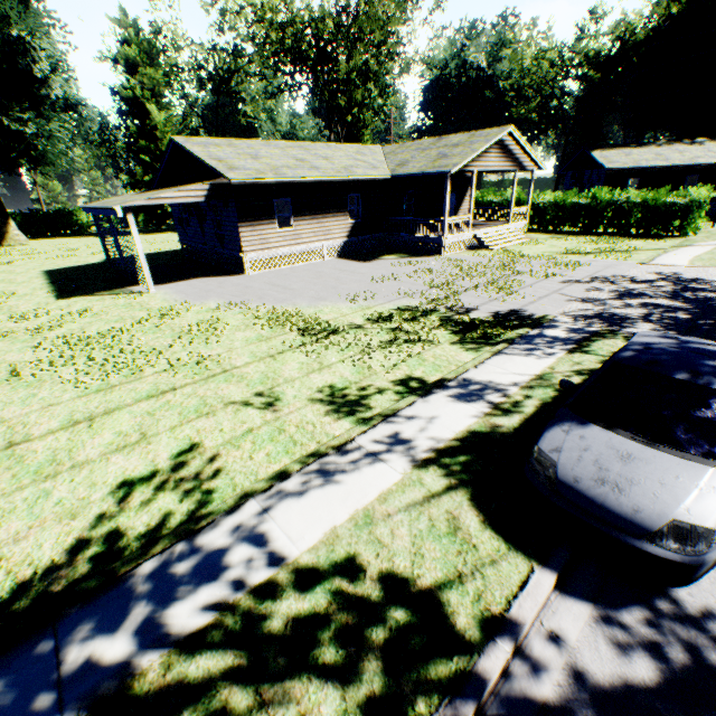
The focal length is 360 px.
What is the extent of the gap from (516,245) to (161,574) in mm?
25001

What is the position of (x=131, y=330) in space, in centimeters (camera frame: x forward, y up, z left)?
(1161, 89, 735)

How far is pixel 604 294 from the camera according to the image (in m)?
12.9

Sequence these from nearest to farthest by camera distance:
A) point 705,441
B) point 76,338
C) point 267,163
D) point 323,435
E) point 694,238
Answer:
1. point 705,441
2. point 323,435
3. point 76,338
4. point 267,163
5. point 694,238

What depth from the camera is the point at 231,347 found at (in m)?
10.1

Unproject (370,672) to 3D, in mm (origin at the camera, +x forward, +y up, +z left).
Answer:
(3098, -2725, -111)

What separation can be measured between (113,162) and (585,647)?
316ft

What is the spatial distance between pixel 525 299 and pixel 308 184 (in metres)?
13.1

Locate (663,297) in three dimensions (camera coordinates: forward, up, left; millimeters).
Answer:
(12148, 2069, -10383)

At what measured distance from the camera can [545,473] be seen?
13.9 feet

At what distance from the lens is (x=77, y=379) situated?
8656 millimetres

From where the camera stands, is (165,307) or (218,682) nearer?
(218,682)

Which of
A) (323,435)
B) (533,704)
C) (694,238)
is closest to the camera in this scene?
(533,704)

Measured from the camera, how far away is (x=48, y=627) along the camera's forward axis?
3555mm

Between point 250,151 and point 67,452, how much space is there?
18.7 meters

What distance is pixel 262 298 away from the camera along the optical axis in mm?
14586

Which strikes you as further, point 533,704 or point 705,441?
point 705,441

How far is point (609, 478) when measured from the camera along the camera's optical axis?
152 inches

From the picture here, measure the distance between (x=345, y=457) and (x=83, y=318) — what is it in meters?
12.8

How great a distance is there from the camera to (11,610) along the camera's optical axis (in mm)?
3812

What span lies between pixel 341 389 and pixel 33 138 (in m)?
41.6

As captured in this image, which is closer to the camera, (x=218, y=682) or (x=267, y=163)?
(x=218, y=682)

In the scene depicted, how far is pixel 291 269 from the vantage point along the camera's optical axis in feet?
64.7
